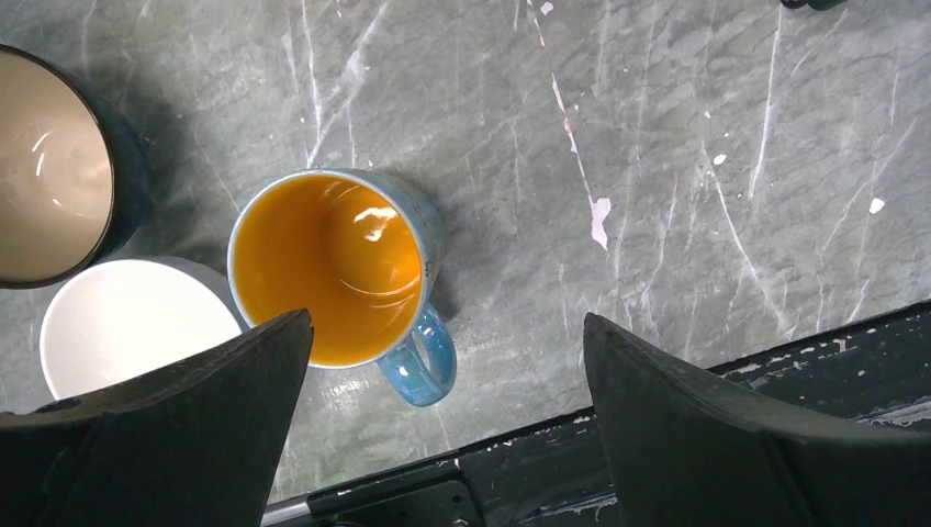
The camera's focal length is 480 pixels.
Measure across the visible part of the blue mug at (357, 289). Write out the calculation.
Physical size ≈ 8.6 cm
Opposite edges: (235, 302), (433, 281)
Size in pixels = √((433 − 235)² + (302 − 281)²) = 199 px
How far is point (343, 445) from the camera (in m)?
0.339
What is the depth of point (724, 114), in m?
0.293
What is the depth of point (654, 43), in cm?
28.6
